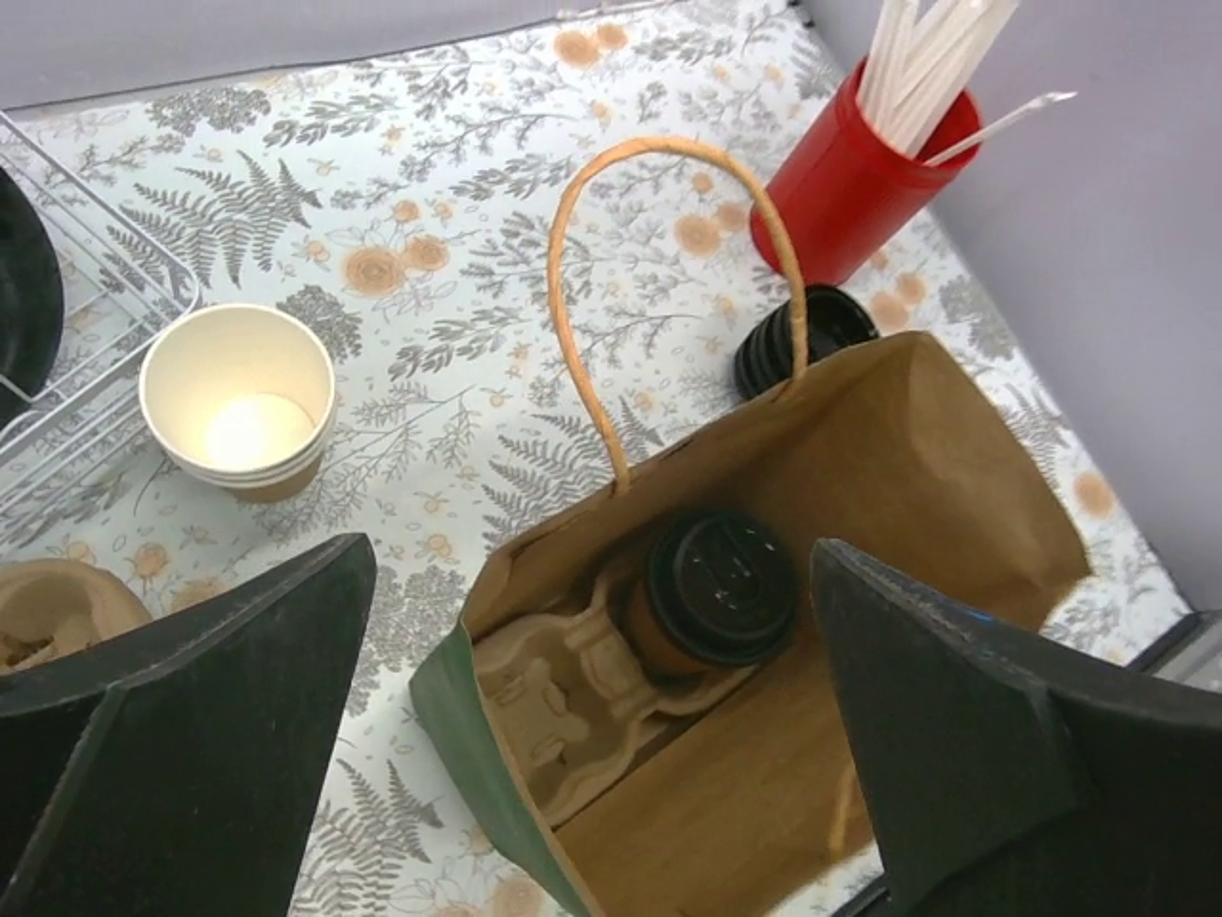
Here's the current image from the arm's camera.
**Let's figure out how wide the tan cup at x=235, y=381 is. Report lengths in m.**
0.09 m

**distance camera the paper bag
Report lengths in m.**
0.33 m

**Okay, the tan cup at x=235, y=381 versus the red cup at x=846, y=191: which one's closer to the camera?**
the tan cup

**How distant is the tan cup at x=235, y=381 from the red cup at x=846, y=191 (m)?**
0.42 m

